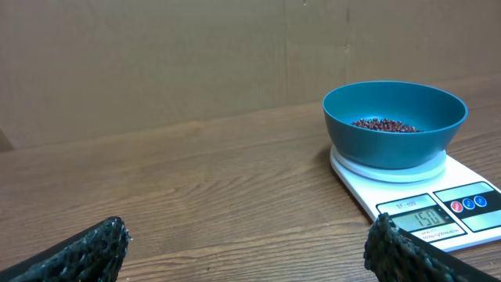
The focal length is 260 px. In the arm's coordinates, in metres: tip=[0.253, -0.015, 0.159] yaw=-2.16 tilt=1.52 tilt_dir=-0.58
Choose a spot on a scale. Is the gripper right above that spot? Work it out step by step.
Scale: pixel (438, 210)
Going straight down, the gripper lands: below the picture
Offset right in the picture ≈ 0.193 m
Offset up in the picture ≈ 0.138 m
Picture right, in the arm's axes = (cos(yaw), sin(yaw)) = (cos(-2.16), sin(-2.16)) = (-0.556, -0.831)
Picture up, in the arm's axes = (-sin(yaw), cos(yaw)) = (0.831, -0.556)
Move = offset right * picture right + offset up * picture up = 0.193 * (-0.556, -0.831) + 0.138 * (0.831, -0.556) = (0.007, -0.237) m
New position = tip + move = (0.253, -0.015) + (0.007, -0.237) = (0.260, -0.252) m
Length of the move = sqrt(0.007^2 + (-0.237)^2) = 0.237 m
Lined up (within 0.02 m)? 0.237 >= 0.02, so no
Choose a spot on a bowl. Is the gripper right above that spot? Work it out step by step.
Bowl: pixel (394, 124)
Going straight down, the gripper lands: below the picture
Offset right in the picture ≈ 0.207 m
Offset up in the picture ≈ 0.280 m
Picture right, in the arm's axes = (cos(yaw), sin(yaw)) = (cos(-2.16), sin(-2.16)) = (-0.556, -0.831)
Picture up, in the arm's axes = (-sin(yaw), cos(yaw)) = (0.831, -0.556)
Move = offset right * picture right + offset up * picture up = 0.207 * (-0.556, -0.831) + 0.280 * (0.831, -0.556) = (0.118, -0.328) m
New position = tip + move = (0.253, -0.015) + (0.118, -0.328) = (0.371, -0.343) m
Length of the move = sqrt(0.118^2 + (-0.328)^2) = 0.349 m
Lined up (within 0.02 m)? 0.349 >= 0.02, so no
